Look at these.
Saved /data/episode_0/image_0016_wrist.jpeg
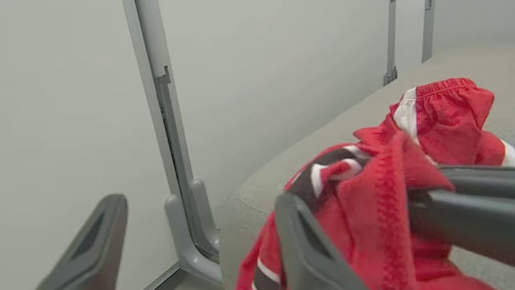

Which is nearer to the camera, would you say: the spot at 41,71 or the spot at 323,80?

spot at 41,71

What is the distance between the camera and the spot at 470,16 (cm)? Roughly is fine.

128

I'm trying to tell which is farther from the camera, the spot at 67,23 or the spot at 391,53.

spot at 391,53

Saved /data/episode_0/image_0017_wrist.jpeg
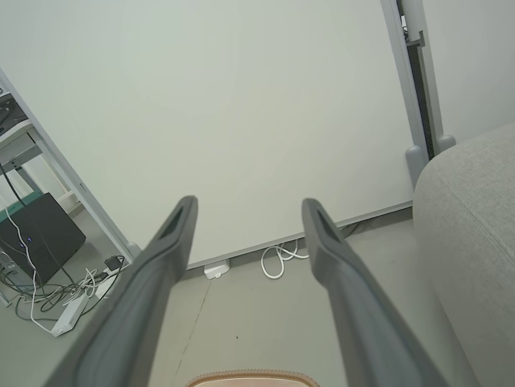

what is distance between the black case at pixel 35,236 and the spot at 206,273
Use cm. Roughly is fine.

147

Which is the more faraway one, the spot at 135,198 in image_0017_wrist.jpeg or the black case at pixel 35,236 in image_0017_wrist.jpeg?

black case at pixel 35,236 in image_0017_wrist.jpeg

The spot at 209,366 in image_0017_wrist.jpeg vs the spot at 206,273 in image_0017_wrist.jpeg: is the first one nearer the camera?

Yes.

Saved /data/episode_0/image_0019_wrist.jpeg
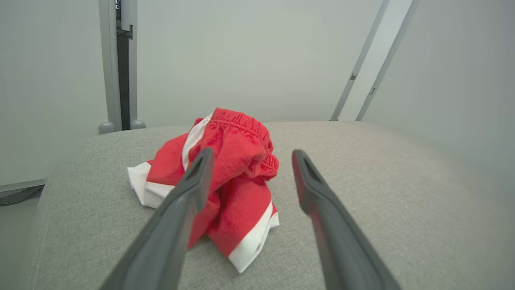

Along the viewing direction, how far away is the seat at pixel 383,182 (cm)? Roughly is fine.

32

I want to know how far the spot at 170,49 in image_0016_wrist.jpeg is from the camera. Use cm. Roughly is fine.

77

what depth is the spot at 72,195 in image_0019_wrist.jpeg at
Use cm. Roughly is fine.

22

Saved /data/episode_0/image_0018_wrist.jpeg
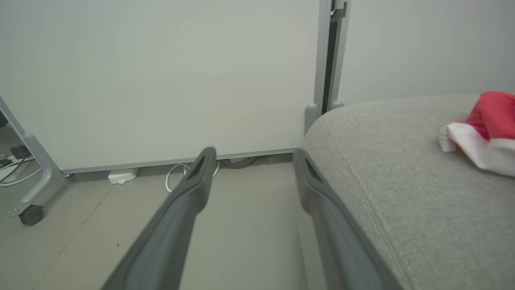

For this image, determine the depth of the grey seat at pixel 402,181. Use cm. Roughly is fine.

18

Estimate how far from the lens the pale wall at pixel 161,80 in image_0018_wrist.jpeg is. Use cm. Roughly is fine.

57

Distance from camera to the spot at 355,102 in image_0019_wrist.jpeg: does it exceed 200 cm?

No.

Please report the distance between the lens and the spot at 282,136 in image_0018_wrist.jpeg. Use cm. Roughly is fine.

69

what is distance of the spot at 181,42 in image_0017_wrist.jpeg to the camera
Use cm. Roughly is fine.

63

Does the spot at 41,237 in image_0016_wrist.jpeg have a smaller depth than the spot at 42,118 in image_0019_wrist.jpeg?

No.

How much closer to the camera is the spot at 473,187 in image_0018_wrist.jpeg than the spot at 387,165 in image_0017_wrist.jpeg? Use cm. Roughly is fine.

58

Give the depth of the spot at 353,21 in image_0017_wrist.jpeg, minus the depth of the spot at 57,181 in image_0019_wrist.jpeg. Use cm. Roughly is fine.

34

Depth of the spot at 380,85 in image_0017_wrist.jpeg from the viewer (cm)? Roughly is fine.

64

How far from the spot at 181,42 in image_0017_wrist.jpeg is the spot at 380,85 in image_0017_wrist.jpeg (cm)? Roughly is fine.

50

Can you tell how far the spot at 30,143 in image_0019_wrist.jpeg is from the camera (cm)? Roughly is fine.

47

